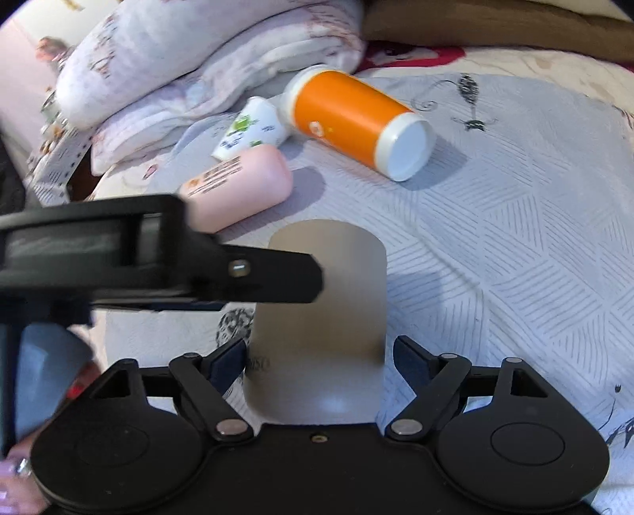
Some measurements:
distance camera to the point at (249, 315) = 10 in
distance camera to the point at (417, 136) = 8 in
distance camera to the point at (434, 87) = 11 in
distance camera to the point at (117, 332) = 12 in
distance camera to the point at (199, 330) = 10 in
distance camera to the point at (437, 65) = 14 in
